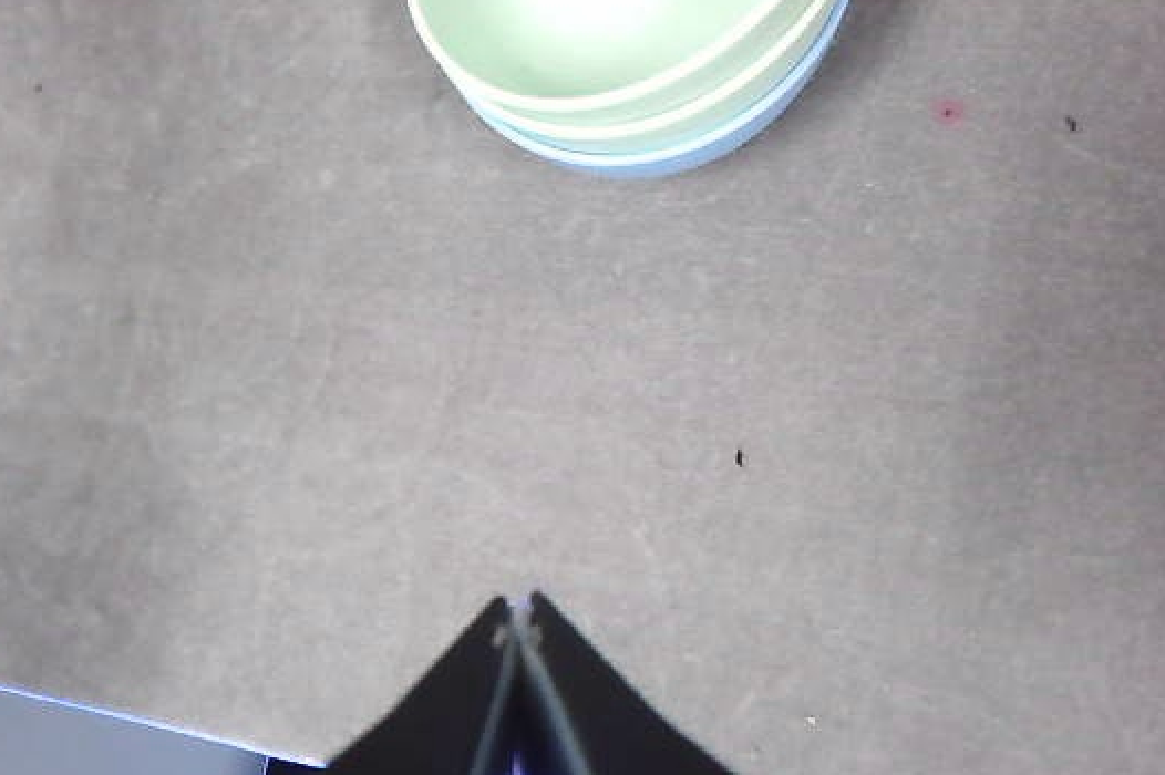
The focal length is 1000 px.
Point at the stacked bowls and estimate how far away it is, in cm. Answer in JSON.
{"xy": [636, 14], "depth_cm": 36.7}
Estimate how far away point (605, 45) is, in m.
0.369
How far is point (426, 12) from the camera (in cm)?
30.3
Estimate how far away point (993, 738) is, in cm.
30.4
